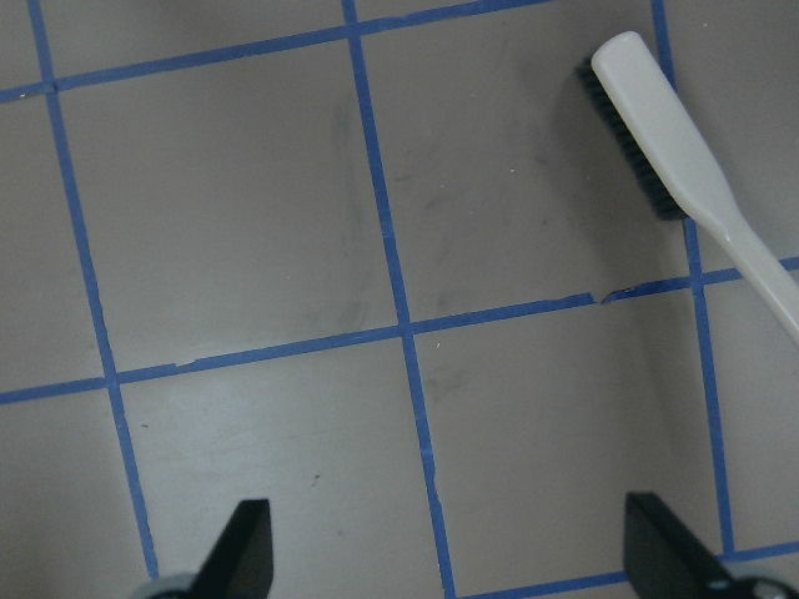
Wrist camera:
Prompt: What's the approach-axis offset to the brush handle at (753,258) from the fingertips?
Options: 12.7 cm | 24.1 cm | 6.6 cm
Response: 24.1 cm

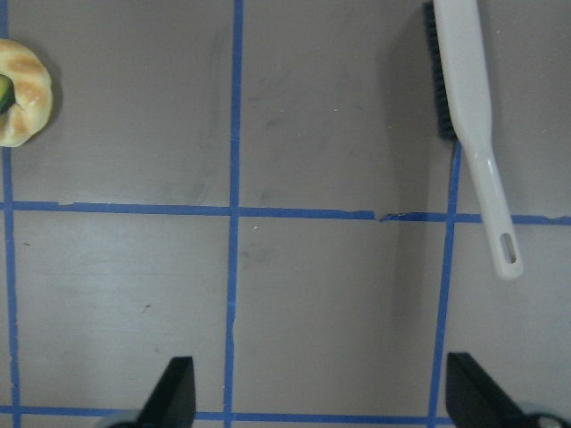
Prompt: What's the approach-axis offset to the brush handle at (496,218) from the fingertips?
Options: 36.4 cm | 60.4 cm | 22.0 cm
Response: 22.0 cm

